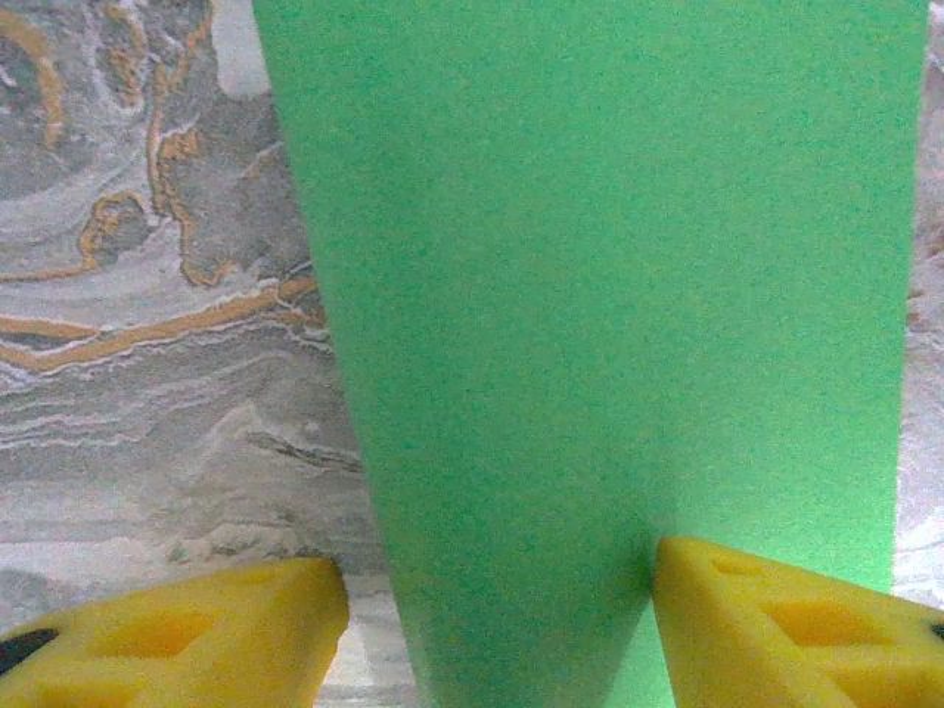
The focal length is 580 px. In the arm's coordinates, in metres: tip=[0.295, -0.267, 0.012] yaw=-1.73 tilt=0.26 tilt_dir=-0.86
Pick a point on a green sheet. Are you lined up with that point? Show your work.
Green sheet: at (608, 224)
Spot straight below the gripper: (487, 572)
Gap right in the image ≈ 0.017 m
Gap up in the image ≈ 0.054 m
Image right, in the arm's axes = (cos(yaw), sin(yaw)) = (cos(-1.73), sin(-1.73)) = (-0.159, -0.987)
Image up, in the arm's axes = (-sin(yaw), cos(yaw)) = (0.987, -0.159)
Move = gap right * image right + gap up * image up = 0.017 * (-0.159, -0.987) + 0.054 * (0.987, -0.159) = (0.051, -0.025) m
Goal = tip + move = (0.295, -0.267) + (0.051, -0.025) = (0.346, -0.292) m
Length of the move = sqrt(0.051^2 + (-0.025)^2) = 0.057 m
Lined up (within 0.02 m)? 0.057 >= 0.02, so no
